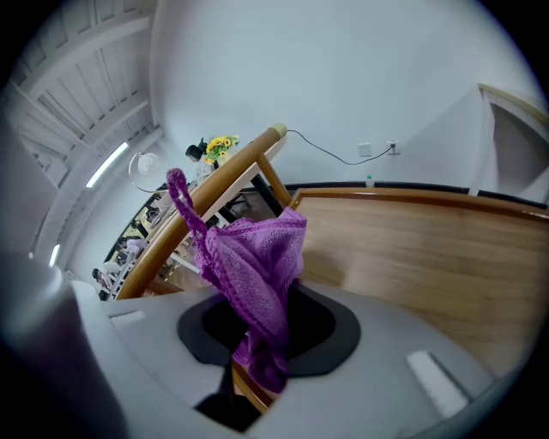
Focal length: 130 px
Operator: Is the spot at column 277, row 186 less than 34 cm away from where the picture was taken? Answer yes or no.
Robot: Yes
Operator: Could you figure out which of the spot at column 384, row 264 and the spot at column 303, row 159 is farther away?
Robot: The spot at column 303, row 159, by depth.
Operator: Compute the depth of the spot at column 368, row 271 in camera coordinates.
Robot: Estimated at 11 cm.
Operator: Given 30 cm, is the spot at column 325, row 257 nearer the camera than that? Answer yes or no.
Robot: Yes
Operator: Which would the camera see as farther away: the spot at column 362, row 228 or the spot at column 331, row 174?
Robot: It would be the spot at column 331, row 174.
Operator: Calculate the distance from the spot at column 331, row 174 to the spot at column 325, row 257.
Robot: Somewhere around 110 cm.
